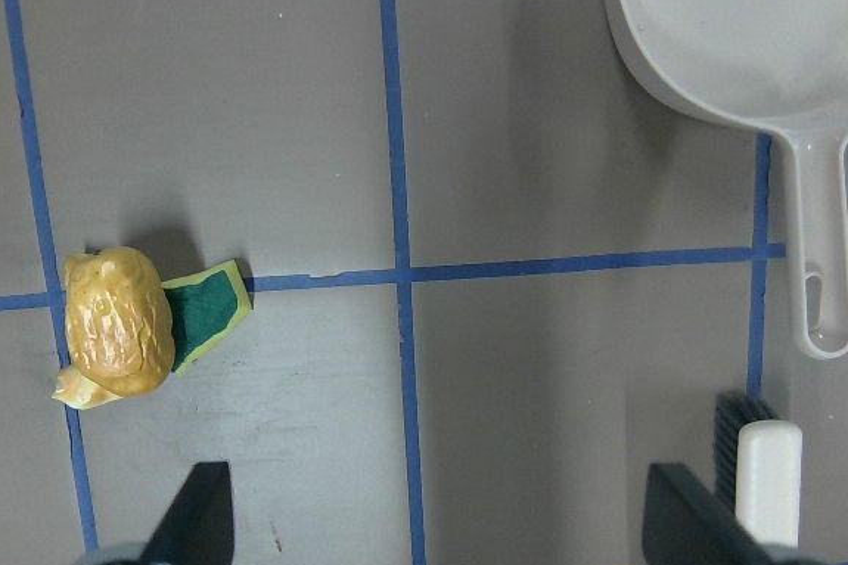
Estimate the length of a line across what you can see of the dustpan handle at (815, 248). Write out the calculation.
True size ≈ 12.6 cm
Opposite edges: (810, 132), (820, 358)
Size in pixels = sqrt((820 - 810)^2 + (358 - 132)^2) = 226 px
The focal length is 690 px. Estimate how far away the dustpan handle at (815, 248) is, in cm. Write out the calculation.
Distance from the camera = focal length * true size / size in pixels = 690 * 12.6 / 226 = 38.5 cm
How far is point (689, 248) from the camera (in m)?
0.463
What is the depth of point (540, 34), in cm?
43.9
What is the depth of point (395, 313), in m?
0.473
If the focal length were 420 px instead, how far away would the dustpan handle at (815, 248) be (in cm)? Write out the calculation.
Distance from the camera = focal length * true size / size in pixels = 420 * 12.6 / 226 = 23.4 cm
